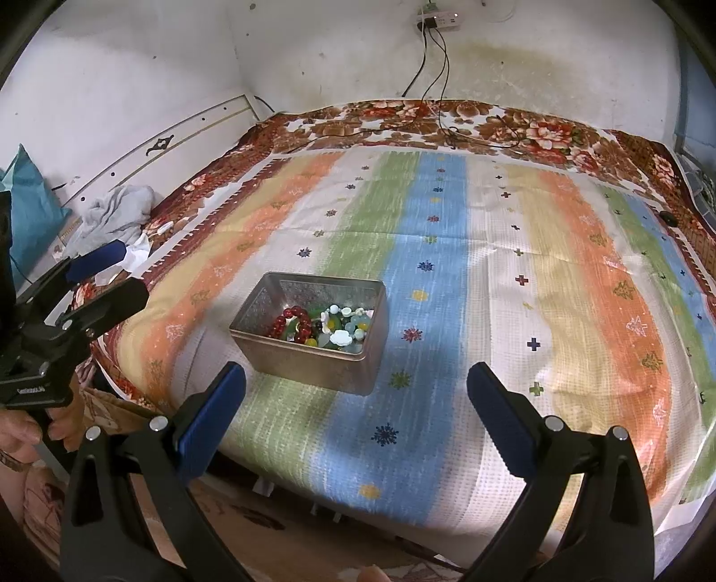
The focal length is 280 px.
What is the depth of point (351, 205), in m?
0.522
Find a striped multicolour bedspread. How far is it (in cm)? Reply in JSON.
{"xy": [558, 280], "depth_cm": 32.2}
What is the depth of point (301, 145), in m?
0.881
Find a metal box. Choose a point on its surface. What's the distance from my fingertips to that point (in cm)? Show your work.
Where the fingertips would meet: at (360, 365), depth ≈ 12.9 cm
Metal box: at (326, 368), depth ≈ 23.6 cm
Ahead = object depth − fingertip depth = 23.6 − 12.9 = 10.7 cm
Right of the fingertips ≈ -2.9 cm
Down from the fingertips ≈ 3.3 cm
Distance = √(ahead² + right² + down²) = √(10.7² + (-2.9)² + 3.3²) = 11.6 cm
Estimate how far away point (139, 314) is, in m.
0.377
